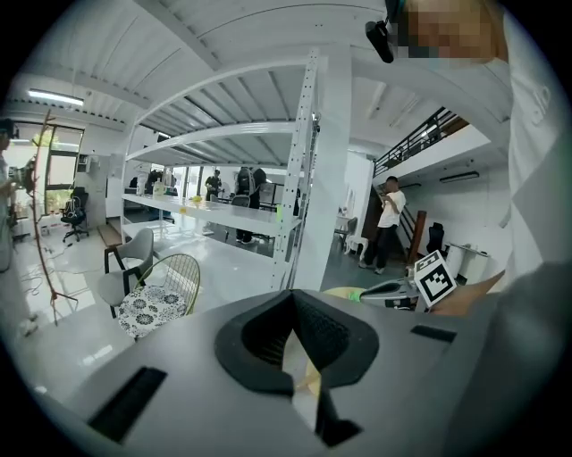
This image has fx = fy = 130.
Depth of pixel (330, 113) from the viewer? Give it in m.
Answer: Roughly 0.825 m from the viewpoint.
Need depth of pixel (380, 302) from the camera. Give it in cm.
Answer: About 22.5 cm from the camera.
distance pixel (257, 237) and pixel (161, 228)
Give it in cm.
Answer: Approximately 197.2 cm.
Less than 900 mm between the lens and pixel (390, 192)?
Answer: No.
